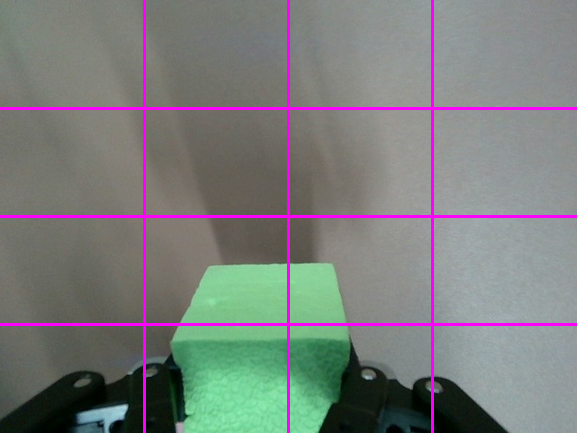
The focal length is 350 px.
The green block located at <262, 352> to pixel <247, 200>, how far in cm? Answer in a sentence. Pixel <247, 200> lies at a distance from the green block located at <262, 352> of about 11.8 cm.
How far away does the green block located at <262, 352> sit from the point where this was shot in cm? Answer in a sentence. The estimated depth of the green block located at <262, 352> from the camera is 11.9 cm.
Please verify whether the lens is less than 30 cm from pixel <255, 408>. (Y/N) Y
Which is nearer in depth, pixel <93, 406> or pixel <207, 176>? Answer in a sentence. Between pixel <93, 406> and pixel <207, 176>, the one more in the foreground is pixel <93, 406>.
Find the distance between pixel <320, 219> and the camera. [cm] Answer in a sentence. The depth at pixel <320, 219> is 21.3 cm.
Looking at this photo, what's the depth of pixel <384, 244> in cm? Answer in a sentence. The camera is separated from pixel <384, 244> by 20.7 cm.
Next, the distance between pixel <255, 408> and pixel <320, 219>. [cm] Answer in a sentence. As the crow flies, pixel <255, 408> to pixel <320, 219> is 11.6 cm.
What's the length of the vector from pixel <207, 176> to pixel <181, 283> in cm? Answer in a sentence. Pixel <207, 176> and pixel <181, 283> sit about 8.3 cm from each other.
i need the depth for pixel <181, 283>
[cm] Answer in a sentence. The camera sees pixel <181, 283> at a depth of 25.2 cm.
